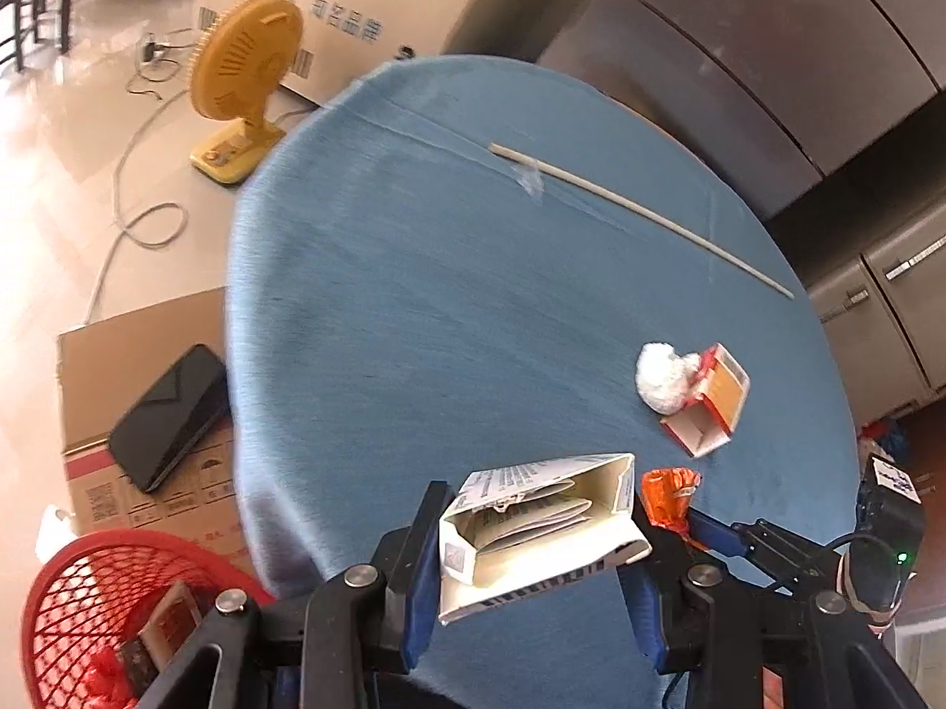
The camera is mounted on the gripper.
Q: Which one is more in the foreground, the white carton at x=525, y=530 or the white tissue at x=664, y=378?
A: The white carton.
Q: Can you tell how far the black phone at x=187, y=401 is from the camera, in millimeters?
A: 305 mm.
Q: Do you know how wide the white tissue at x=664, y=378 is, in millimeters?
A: 45 mm.
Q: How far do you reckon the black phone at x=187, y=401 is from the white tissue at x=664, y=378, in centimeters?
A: 40.6 cm.
